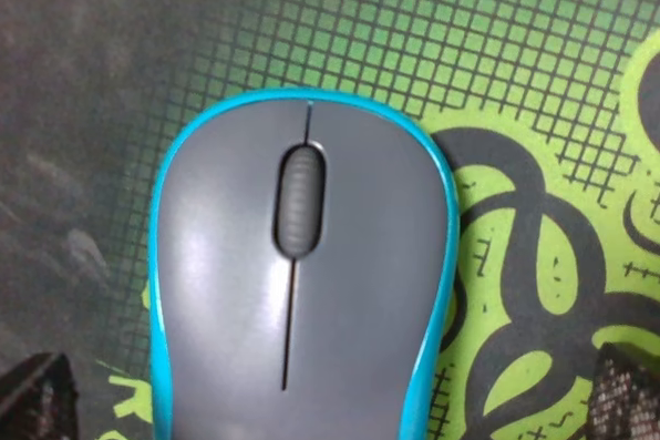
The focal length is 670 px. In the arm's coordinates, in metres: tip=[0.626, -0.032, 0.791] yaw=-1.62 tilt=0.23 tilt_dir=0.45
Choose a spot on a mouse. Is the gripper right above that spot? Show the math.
Mouse: at (303, 217)
Where the gripper would land: (321, 394)
Error right in the image ≈ -0.004 m
Error up in the image ≈ 0.033 m
Image right, in the arm's axes = (cos(yaw), sin(yaw)) = (cos(-1.62), sin(-1.62)) = (-0.049, -0.999)
Image up, in the arm's axes = (-sin(yaw), cos(yaw)) = (0.999, -0.049)
Move = error right × image right + error up × image up = -0.004 × (-0.049, -0.999) + 0.033 × (0.999, -0.049) = (0.033, 0.002) m
New position = tip + move = (0.626, -0.032) + (0.033, 0.002) = (0.659, -0.030) m
Distance to move = √(0.033² + 0.002²) = 0.033 m
Lined up (within 0.02 m)? 0.033 ≥ 0.02, so no
